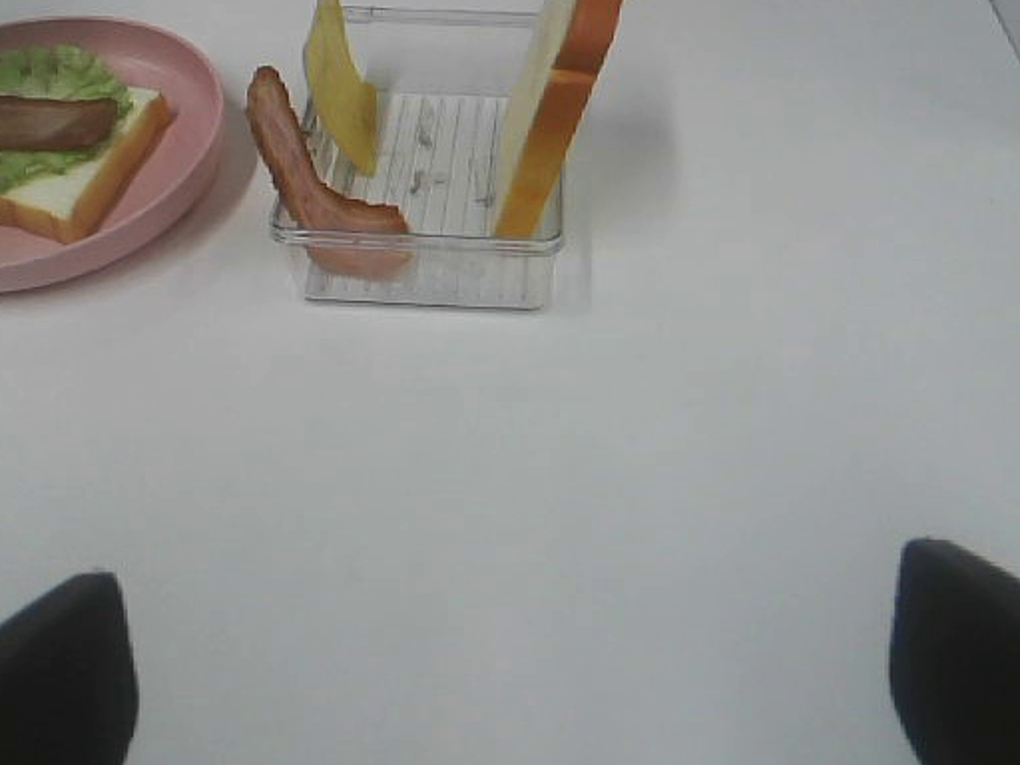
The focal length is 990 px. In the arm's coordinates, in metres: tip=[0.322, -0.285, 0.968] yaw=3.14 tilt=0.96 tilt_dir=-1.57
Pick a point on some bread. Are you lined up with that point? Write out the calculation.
Bread: pixel (578, 18)
Spot straight below the gripper: below the picture
Error right in the picture ≈ 0.042 m
Error up in the picture ≈ 0.311 m
Picture right, in the arm's axes = (cos(yaw), sin(yaw)) = (cos(3.14), sin(3.14)) = (-1.000, 0.002)
Picture up, in the arm's axes = (-sin(yaw), cos(yaw)) = (-0.002, -1.000)
Move = error right * picture right + error up * picture up = 0.042 * (-1.000, 0.002) + 0.311 * (-0.002, -1.000) = (-0.043, -0.311) m
Target = tip + move = (0.322, -0.285) + (-0.043, -0.311) = (0.279, -0.596) m
Length of the move = sqrt((-0.043)^2 + (-0.311)^2) = 0.314 m
Lined up (within 0.02 m)? 0.314 >= 0.02, so no
